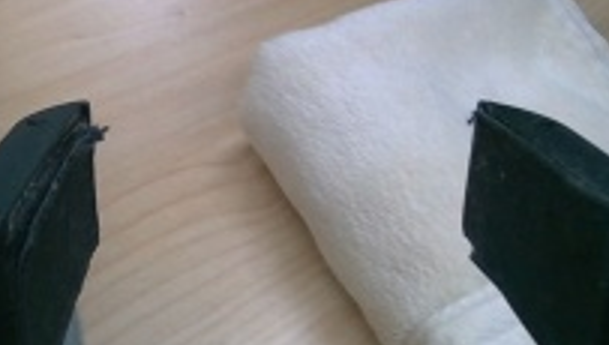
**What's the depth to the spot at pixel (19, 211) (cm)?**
6.9

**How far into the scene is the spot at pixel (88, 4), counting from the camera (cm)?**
32.6

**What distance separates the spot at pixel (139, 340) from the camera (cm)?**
22.4

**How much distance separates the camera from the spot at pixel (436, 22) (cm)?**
27.6

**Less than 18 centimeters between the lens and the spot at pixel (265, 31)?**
no

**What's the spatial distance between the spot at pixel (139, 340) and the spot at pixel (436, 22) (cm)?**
17.2

